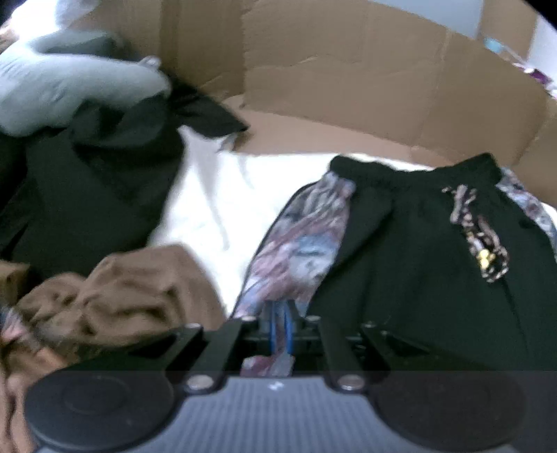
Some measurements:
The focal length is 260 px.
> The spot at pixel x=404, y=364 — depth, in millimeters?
The camera is 64 mm from the spot at pixel x=404, y=364.
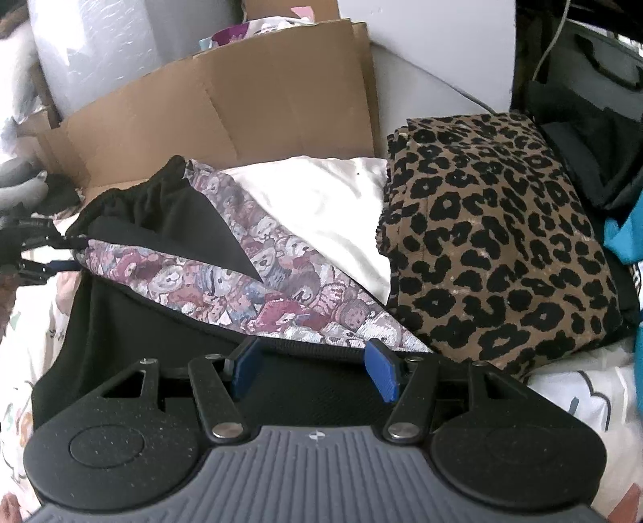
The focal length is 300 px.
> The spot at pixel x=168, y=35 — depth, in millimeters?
The camera is 392 mm from the spot at pixel x=168, y=35.
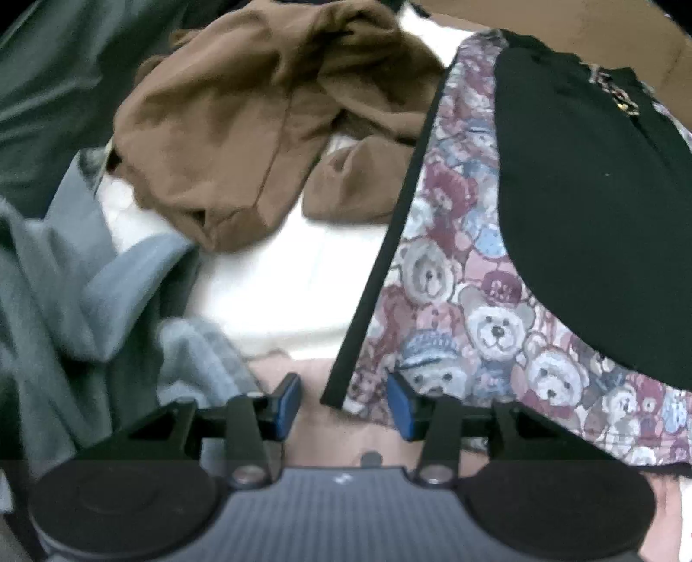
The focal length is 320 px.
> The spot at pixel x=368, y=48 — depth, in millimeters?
The camera is 159 mm from the spot at pixel x=368, y=48.
